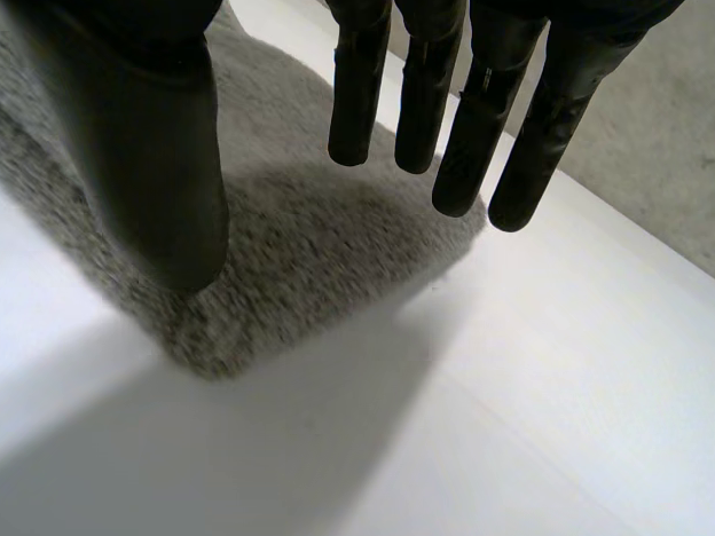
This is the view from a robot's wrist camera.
[INFO] extra depth of the surface at (541, 306) over the surface at (338, 316): 0.10 metres
[INFO] extra depth of the surface at (667, 469) over the surface at (611, 527): 0.04 metres
[INFO] extra depth of the surface at (655, 376) over the surface at (439, 438): 0.12 metres
